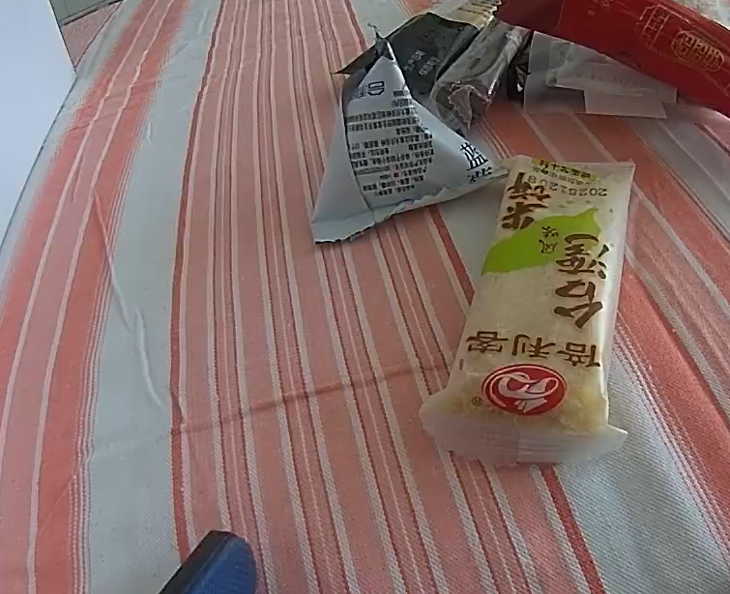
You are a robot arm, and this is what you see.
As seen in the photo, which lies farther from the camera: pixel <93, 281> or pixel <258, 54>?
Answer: It's pixel <258, 54>.
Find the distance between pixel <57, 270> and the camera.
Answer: About 20.2 cm from the camera.
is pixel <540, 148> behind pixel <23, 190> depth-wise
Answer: No.
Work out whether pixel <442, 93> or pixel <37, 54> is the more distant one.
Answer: Pixel <37, 54> is further away.
